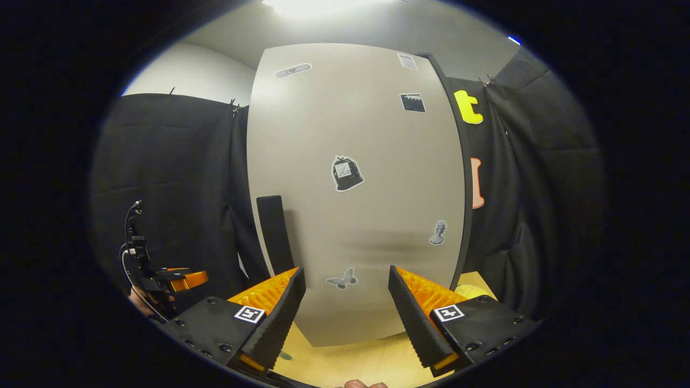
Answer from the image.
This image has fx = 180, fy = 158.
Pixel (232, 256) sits 88.2 centimetres from the camera.
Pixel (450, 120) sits 25.4 centimetres from the camera.
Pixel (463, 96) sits 69.1 centimetres from the camera.
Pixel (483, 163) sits 72.5 centimetres from the camera.
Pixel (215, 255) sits 85.5 centimetres from the camera.
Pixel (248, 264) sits 92.8 centimetres from the camera.
